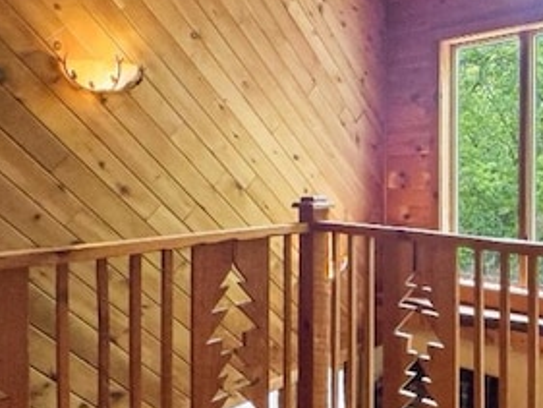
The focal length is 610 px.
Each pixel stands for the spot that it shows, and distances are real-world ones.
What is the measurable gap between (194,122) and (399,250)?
65.3 inches

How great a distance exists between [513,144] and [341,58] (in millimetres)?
1314

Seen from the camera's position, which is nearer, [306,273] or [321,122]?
[306,273]

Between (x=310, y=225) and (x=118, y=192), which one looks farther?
(x=118, y=192)

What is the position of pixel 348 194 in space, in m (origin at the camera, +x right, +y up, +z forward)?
(0.58, 0.06, 4.34)

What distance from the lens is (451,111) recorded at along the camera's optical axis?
4.25 m

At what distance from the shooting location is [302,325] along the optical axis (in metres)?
2.49

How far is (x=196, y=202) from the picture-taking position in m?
3.46

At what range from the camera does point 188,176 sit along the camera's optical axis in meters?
3.42

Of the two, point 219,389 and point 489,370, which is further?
point 489,370

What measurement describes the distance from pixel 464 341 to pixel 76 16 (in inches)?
112

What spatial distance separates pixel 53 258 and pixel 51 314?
4.58ft

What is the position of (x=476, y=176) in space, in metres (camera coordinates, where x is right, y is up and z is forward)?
(1.46, 0.19, 4.13)

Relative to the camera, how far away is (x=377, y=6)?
451cm

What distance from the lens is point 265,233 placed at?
7.31 ft

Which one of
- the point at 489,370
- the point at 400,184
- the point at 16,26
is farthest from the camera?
the point at 400,184

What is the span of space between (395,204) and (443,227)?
0.45 metres

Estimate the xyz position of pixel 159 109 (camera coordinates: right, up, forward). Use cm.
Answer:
(-56, 49, 332)

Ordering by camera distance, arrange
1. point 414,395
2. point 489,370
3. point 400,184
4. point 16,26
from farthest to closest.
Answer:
point 400,184 > point 489,370 > point 16,26 > point 414,395

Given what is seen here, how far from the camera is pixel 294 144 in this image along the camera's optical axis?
3.94 metres

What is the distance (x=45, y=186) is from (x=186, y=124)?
0.80 metres

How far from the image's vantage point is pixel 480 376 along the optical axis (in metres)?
1.82

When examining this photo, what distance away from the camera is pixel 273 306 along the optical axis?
3.84 m
